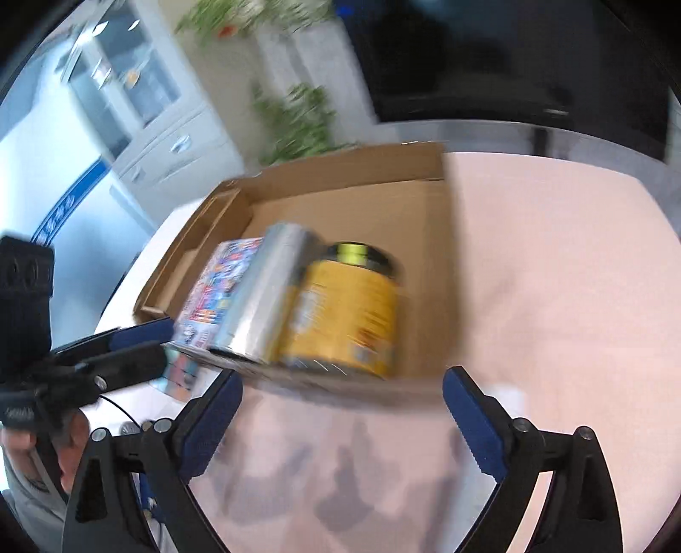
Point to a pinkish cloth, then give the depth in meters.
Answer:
[553,276], 0.262 meters

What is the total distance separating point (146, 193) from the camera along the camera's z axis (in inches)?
40.08

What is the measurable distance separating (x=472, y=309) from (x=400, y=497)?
0.217 metres

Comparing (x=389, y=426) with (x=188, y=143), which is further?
(x=188, y=143)

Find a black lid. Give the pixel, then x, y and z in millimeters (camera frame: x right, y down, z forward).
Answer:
(374, 259), at (30, -33, 245)

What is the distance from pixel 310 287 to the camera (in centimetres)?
24.8

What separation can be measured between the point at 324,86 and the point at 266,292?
1008 mm

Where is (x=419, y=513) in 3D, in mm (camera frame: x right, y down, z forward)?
(74, 209, 180)

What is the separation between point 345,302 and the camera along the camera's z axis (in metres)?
0.222

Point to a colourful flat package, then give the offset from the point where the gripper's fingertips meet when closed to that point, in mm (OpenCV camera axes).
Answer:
(216, 281), offset (-194, -57, 247)

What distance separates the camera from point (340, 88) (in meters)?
0.816

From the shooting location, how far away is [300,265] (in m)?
0.288

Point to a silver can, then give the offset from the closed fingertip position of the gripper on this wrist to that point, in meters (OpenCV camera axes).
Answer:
(263, 298), offset (-0.080, -0.032, 0.129)

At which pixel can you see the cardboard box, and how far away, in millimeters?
(429, 272), 311 millimeters

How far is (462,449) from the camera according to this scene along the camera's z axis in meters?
0.203

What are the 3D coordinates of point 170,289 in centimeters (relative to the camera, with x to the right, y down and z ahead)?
(-29.7, -0.9, 38.9)

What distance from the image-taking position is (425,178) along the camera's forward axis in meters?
0.407

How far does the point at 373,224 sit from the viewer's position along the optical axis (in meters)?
0.384

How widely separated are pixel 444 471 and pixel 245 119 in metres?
1.151

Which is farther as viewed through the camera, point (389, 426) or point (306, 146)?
point (306, 146)

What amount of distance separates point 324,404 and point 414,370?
4.04 inches

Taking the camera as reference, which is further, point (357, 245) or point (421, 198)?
point (421, 198)
